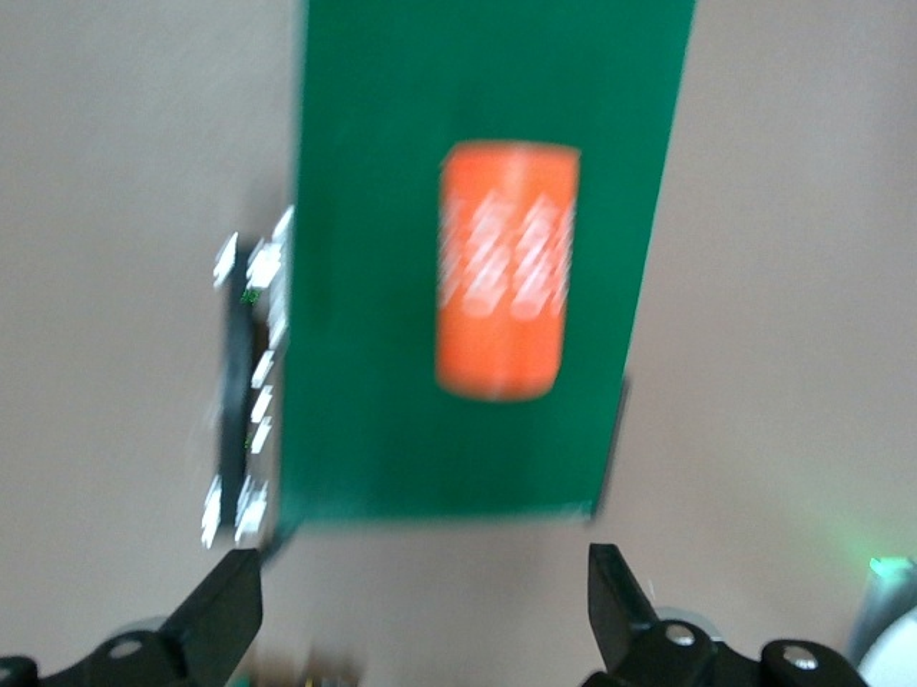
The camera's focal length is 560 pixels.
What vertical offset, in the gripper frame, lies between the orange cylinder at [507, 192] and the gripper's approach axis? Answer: 116 millimeters up in the tool frame.
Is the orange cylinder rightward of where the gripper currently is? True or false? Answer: True
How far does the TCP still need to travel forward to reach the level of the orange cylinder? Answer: Roughly 48 millimeters ahead of the tips.
